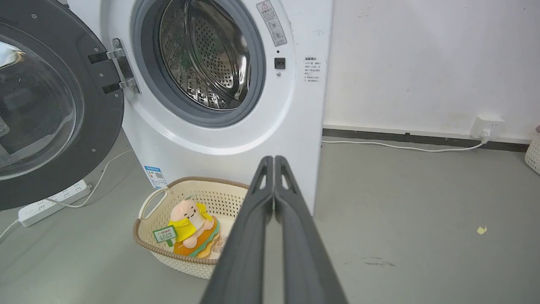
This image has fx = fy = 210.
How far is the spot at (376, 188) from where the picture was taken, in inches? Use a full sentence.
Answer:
The estimated depth of the spot at (376, 188) from the camera is 29.8 in.
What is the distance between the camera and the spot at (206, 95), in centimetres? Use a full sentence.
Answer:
The camera is separated from the spot at (206, 95) by 75.7 cm.
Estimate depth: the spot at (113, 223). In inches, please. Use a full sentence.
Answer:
The distance between the lens and the spot at (113, 223) is 27.7 in.
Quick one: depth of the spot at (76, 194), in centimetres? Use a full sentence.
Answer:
From the viewpoint of this photo, the spot at (76, 194) is 81.1 cm away.
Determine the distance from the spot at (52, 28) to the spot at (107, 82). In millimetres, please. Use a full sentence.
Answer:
A straight line from the spot at (52, 28) to the spot at (107, 82) would be 136 mm long.
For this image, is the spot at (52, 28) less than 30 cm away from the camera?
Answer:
No.
